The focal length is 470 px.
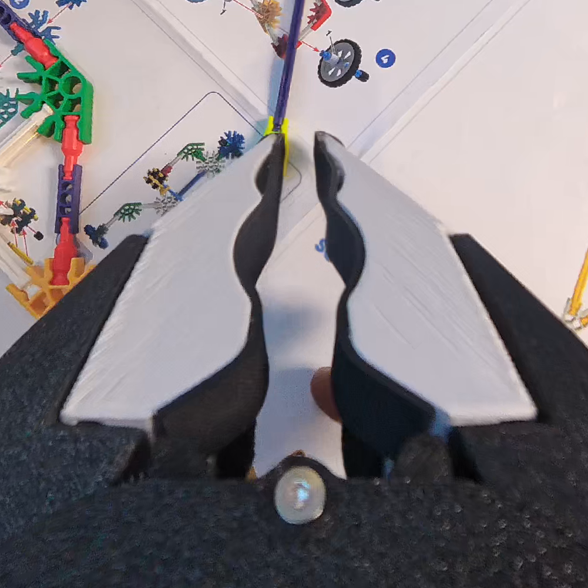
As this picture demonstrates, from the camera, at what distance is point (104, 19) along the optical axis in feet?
0.496

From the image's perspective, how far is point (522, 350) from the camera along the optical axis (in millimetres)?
75

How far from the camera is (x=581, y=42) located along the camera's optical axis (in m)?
0.149

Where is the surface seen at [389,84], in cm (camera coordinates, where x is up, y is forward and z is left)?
(7.5, 15.2, -3.4)

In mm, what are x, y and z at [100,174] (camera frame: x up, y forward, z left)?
(43, 157, 65)

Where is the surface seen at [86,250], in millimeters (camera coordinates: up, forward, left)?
(17, 159, 69)

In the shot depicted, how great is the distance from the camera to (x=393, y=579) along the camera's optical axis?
0.053 metres

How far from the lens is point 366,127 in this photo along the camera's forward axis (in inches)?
6.06

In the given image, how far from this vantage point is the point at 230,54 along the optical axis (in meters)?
0.152

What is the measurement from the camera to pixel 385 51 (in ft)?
0.496

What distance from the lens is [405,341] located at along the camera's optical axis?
7.7 centimetres

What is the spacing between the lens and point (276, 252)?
15.8cm
